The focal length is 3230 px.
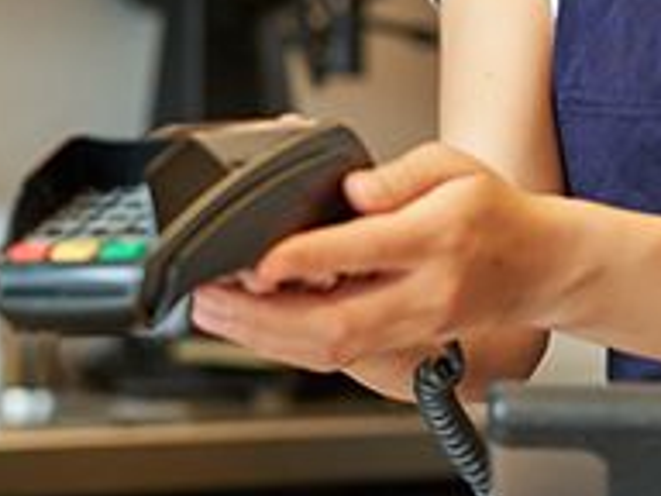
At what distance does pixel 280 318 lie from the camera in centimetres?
106

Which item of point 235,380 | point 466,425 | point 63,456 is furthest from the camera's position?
point 235,380

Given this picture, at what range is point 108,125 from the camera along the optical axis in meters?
3.88

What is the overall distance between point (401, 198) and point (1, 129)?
2.77 metres

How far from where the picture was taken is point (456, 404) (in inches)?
55.0

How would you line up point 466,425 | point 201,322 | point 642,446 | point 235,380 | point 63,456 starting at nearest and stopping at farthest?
point 642,446
point 201,322
point 466,425
point 63,456
point 235,380

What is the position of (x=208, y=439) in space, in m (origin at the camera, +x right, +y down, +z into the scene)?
(-0.12, 0.19, 3.20)

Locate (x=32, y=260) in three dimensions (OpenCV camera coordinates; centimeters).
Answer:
(-9, 0, 100)

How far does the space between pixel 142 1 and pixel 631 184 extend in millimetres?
2238

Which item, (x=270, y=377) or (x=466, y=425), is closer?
(x=466, y=425)

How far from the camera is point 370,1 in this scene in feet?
13.4

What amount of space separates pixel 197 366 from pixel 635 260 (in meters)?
2.53

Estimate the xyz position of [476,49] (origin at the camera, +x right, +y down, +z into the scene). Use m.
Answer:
(0.08, -0.10, 1.69)

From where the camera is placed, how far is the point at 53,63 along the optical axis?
3.85 metres

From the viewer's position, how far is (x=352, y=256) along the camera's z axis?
103 centimetres

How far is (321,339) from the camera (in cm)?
107

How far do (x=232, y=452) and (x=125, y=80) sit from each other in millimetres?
822

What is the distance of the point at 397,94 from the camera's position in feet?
13.6

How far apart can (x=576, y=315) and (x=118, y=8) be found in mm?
2754

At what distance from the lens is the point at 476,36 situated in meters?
1.69

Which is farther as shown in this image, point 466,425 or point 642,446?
point 466,425

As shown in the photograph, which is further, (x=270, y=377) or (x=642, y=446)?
(x=270, y=377)

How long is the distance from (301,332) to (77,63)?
2.83 m
